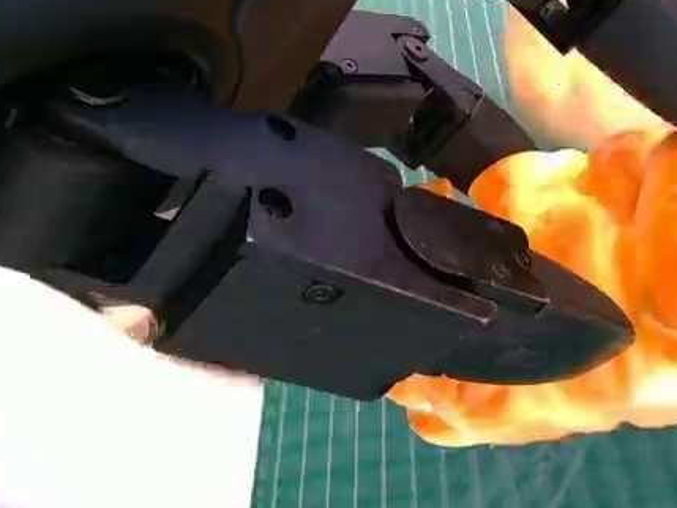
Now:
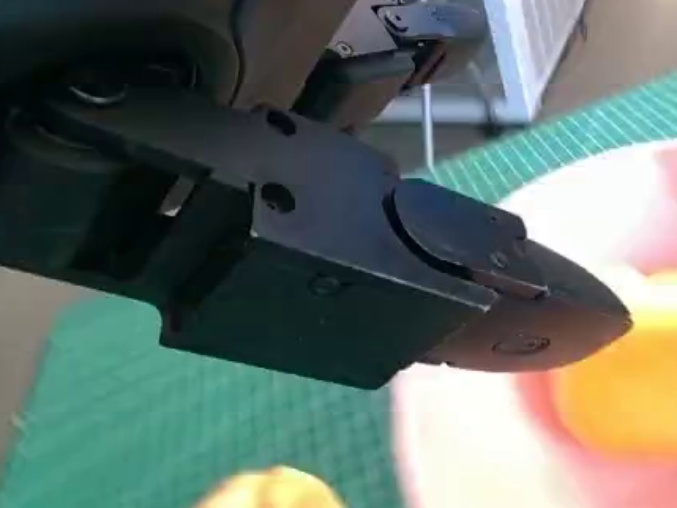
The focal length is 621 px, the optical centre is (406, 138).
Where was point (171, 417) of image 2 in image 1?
out of view
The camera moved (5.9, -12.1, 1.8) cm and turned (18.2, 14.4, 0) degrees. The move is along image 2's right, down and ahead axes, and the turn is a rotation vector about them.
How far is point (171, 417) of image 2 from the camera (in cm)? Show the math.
Match in image 1: out of view, so can't triangulate
Depth ≈ 32.5 cm
